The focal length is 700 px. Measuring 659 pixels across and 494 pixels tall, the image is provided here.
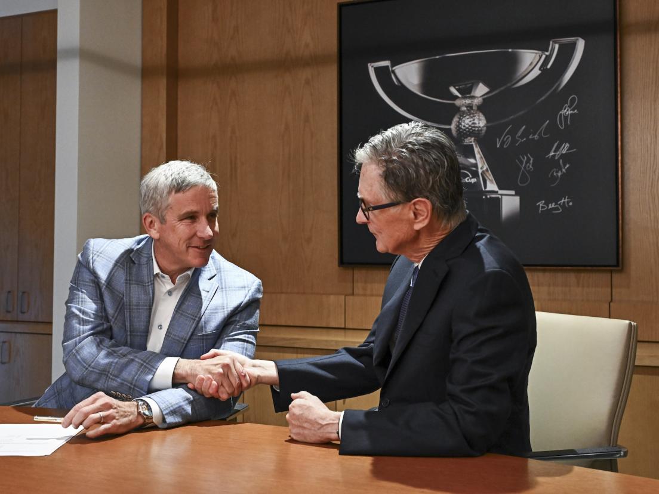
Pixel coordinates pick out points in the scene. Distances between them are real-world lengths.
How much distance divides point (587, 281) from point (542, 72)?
1.14 meters

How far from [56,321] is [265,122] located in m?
1.75

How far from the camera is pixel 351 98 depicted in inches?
164

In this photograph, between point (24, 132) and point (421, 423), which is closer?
point (421, 423)

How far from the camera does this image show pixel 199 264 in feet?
7.79

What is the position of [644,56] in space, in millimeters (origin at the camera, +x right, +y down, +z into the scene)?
(1611, -976, 3624)

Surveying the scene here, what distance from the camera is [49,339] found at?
4316 millimetres

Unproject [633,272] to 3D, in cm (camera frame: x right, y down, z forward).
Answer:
(156, 13, 365)

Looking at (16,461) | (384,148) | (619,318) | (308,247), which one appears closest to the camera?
(16,461)

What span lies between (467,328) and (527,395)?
79cm

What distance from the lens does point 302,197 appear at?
14.1 ft

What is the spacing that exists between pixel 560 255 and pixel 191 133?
96.0 inches

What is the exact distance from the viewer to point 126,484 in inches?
56.0

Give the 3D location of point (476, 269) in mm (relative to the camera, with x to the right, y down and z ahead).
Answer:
(364, 56, 1750)

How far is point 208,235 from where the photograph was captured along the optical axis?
2.34 m

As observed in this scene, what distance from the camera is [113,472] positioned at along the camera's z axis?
1498 mm

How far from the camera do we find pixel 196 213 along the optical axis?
2361 millimetres

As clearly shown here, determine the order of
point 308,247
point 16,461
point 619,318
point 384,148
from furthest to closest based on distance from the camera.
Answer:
point 308,247
point 619,318
point 384,148
point 16,461

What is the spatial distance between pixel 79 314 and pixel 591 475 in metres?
1.59

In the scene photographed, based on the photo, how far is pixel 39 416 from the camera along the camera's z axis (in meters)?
2.02

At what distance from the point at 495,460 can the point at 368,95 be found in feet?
9.49

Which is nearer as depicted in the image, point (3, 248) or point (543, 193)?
point (543, 193)
